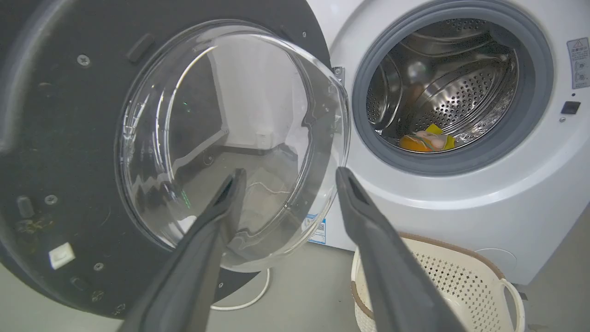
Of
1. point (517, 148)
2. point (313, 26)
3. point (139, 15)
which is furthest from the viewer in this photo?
point (517, 148)

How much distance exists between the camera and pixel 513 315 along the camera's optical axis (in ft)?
1.260

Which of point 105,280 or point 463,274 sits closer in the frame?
point 105,280

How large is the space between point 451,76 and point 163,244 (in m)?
0.869

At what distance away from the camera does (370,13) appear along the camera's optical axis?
0.399 meters

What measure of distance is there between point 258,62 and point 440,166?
45.5 centimetres

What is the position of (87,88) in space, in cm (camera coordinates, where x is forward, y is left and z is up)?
(16.3, 15.7, 5.6)

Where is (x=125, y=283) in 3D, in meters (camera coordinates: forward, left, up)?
(0.219, 0.170, -0.123)

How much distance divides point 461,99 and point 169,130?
2.711 ft

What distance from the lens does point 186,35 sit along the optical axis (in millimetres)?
207

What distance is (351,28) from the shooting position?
0.419 metres

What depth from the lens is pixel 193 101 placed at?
0.210 meters

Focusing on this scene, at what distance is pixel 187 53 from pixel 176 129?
0.238 feet

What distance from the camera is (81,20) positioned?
0.150m

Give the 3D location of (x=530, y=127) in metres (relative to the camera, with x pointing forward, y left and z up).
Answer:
(0.396, -0.437, 0.064)

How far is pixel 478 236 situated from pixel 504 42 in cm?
41.8

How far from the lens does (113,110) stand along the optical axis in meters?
0.179

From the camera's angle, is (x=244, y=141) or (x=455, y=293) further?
(x=455, y=293)

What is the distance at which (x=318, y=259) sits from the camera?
2.284 feet

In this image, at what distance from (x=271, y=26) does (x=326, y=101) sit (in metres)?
0.118

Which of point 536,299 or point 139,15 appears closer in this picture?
point 139,15

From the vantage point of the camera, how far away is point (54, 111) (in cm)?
15.1

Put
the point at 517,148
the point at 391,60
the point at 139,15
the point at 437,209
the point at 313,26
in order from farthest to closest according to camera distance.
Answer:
the point at 391,60 → the point at 437,209 → the point at 517,148 → the point at 313,26 → the point at 139,15
